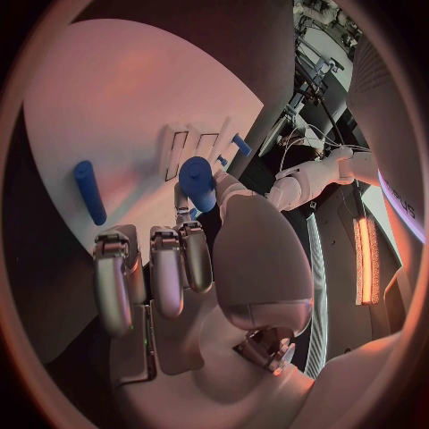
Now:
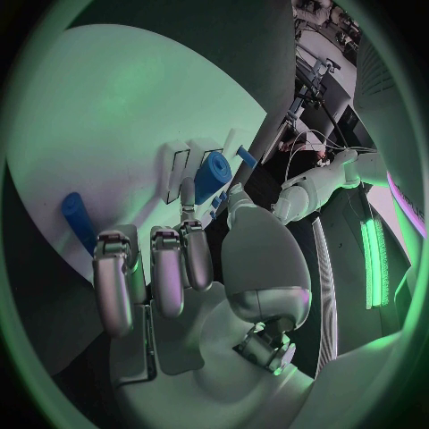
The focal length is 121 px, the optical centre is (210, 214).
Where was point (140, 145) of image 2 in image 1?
[145, 124]
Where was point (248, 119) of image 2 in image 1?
[245, 109]
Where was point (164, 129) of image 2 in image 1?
[166, 111]
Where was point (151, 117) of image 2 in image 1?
[156, 100]
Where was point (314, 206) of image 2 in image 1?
[306, 198]
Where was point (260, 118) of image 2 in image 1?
[257, 109]
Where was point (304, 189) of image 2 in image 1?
[297, 181]
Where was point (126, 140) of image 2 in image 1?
[133, 118]
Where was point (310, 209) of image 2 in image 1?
[302, 200]
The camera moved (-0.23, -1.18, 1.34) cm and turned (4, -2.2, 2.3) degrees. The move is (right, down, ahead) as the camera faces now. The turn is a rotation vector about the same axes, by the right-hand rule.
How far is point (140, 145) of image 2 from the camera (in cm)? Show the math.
Match in image 1: (145, 124)
Lens distortion: too large to triangulate
Estimated depth ≈ 7.3 cm
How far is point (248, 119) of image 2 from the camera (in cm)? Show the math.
Match in image 1: (245, 109)
Lens distortion: too large to triangulate
Estimated depth ≈ 18.4 cm
